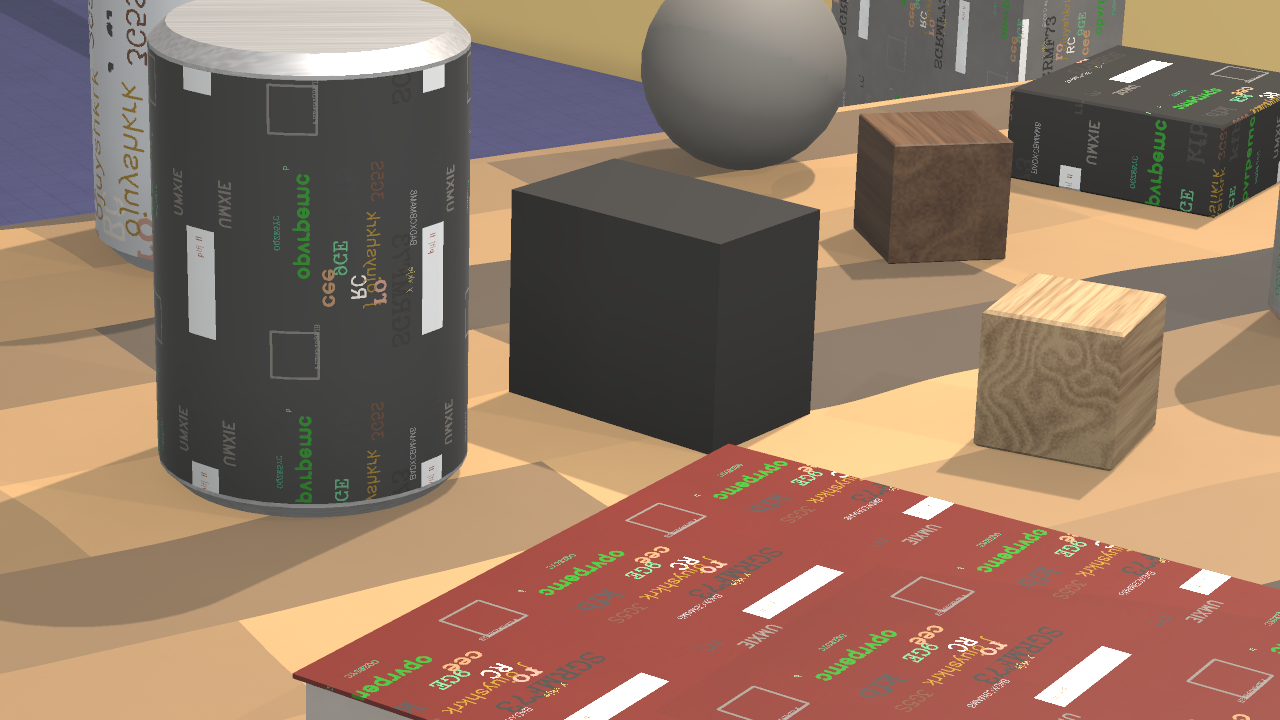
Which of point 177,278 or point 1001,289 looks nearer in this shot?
point 177,278

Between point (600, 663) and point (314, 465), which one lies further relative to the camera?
point (314, 465)

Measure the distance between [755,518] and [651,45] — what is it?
0.352 metres

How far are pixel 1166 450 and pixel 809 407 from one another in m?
0.091

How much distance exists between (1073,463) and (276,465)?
197 millimetres

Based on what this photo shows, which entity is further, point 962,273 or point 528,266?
point 962,273

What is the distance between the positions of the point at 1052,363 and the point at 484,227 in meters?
0.237

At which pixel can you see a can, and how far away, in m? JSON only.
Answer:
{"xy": [310, 251], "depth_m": 0.675}

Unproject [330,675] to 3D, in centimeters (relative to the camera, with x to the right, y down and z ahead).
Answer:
(-5.8, 5.9, 56.6)

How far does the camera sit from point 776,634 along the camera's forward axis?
1.934 ft

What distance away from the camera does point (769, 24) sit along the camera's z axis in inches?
37.44

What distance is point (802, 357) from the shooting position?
2.515 ft

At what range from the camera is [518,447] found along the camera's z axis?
0.747 meters

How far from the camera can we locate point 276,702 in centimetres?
61.0

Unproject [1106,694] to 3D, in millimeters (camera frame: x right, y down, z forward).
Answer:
(88, 63, 568)

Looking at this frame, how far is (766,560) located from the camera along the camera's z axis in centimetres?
62.4

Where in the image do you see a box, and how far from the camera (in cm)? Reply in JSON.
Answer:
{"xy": [1150, 130], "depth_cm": 95.5}

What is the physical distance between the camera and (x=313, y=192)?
67.1 cm

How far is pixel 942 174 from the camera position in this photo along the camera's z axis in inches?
35.08
